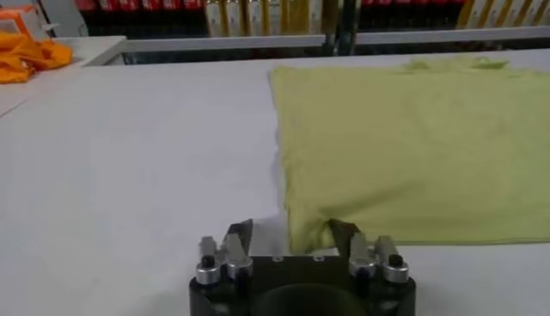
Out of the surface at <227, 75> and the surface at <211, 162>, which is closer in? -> the surface at <211, 162>
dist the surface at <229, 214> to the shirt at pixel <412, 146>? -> 21cm
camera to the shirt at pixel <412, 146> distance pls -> 31cm
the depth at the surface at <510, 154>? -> 30cm
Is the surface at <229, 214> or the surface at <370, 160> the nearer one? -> the surface at <229, 214>
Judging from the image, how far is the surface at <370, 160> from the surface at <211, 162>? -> 17cm
